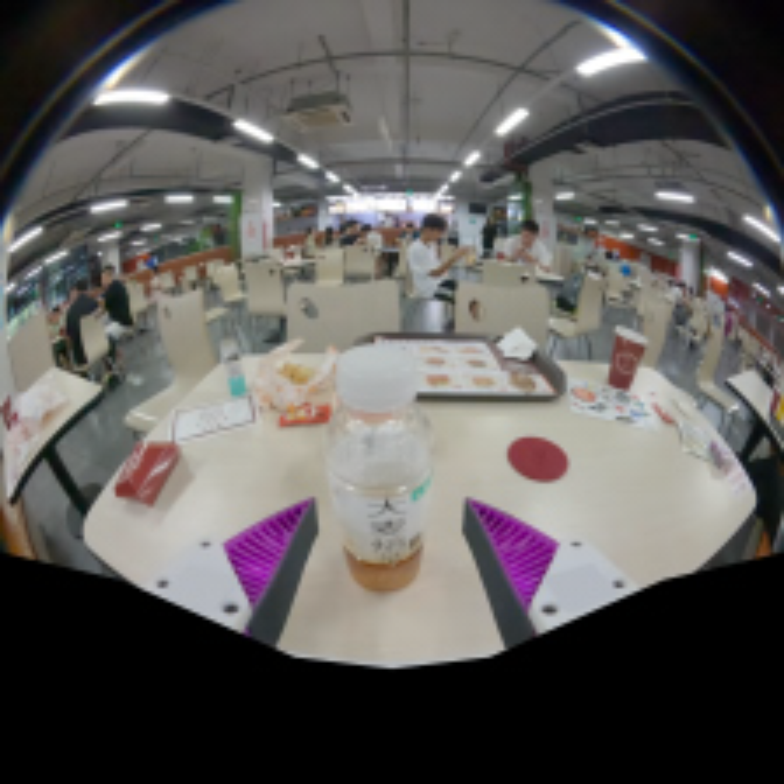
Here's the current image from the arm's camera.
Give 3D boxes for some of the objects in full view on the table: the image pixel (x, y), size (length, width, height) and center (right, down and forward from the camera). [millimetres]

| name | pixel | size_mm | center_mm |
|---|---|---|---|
| clear plastic bottle | [376, 439] | [57, 46, 205] | [-7, 79, 193] |

